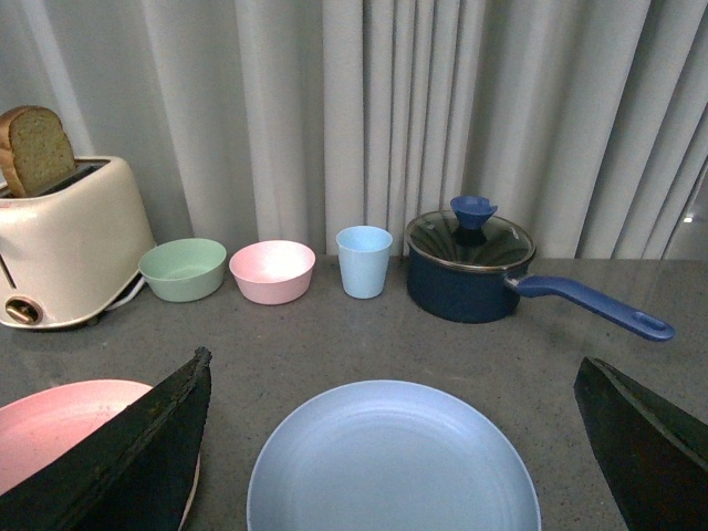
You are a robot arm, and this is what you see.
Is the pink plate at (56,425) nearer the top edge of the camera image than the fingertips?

No.

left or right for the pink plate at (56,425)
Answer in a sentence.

To center on the pink plate at (56,425), the arm must translate left.

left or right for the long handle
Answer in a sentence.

To center on the long handle, the arm must translate right.

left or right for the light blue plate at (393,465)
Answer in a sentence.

To center on the light blue plate at (393,465), the arm must translate right.

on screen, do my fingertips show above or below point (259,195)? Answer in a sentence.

In the picture, the fingertips are below point (259,195).

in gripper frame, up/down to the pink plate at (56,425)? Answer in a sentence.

To line the gripper up with the pink plate at (56,425) in its own frame, it must move 25.3cm down.

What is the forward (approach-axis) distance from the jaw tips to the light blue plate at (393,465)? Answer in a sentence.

Moving straight along its axis, the tool tip reaches the level of the light blue plate at (393,465) after 17.1cm.

